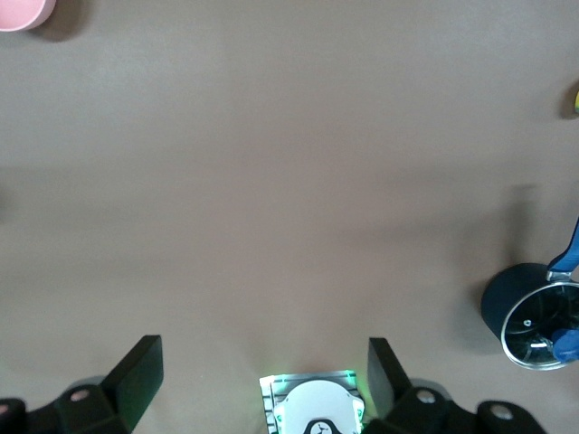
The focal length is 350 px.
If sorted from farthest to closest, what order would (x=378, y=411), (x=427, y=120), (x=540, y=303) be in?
1. (x=540, y=303)
2. (x=427, y=120)
3. (x=378, y=411)

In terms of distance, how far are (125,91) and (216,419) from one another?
0.67 metres

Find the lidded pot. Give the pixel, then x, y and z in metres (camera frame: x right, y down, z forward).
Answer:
(507, 303), at (0.364, 0.144, 0.587)

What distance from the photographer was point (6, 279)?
0.64 meters

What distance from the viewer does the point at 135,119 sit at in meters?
0.55

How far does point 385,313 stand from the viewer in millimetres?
666

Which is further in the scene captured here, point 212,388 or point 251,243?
point 212,388

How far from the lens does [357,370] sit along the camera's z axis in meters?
0.71

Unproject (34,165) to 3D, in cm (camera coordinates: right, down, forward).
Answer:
(-42.1, -8.6, 56.8)

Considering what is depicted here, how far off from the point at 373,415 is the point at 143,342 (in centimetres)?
75.0

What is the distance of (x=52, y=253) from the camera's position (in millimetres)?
620

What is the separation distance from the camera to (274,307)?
0.66m

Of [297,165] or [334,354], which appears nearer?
[297,165]

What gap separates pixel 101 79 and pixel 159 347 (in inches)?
20.31

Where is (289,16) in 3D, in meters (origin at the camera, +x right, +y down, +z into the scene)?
(-0.003, -0.291, 0.501)

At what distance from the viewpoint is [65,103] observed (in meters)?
0.54

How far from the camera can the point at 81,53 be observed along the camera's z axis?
1.689ft

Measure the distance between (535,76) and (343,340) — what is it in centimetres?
55.3
